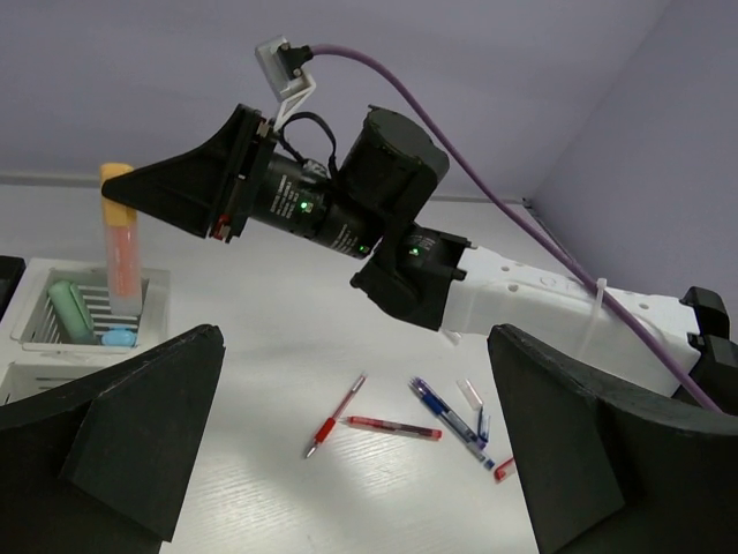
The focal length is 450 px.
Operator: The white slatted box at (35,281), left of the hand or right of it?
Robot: left
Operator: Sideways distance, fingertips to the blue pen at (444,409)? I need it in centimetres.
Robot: right by 9.5cm
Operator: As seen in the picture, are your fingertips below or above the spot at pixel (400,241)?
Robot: below
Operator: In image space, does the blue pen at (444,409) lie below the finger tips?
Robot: yes
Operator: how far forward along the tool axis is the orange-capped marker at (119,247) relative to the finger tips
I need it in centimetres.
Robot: 15.1cm
